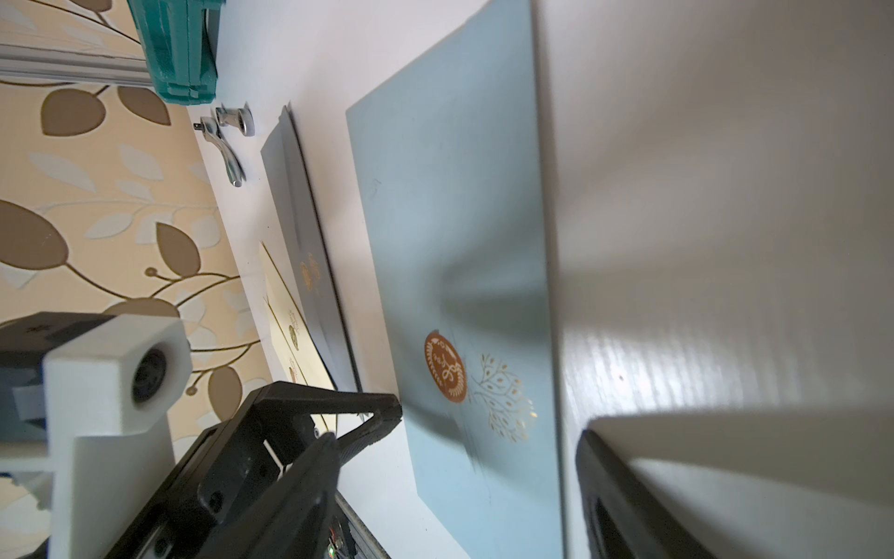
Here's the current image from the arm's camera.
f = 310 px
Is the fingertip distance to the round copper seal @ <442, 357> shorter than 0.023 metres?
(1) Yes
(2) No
(2) No
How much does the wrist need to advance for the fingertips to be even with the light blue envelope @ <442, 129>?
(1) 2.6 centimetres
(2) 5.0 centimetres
(2) 5.0 centimetres
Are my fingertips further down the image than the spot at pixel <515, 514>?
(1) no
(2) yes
(1) no
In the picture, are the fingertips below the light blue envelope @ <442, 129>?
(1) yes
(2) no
(1) yes
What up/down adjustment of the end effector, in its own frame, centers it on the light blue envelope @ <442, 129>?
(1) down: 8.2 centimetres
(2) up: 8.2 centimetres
(2) up: 8.2 centimetres
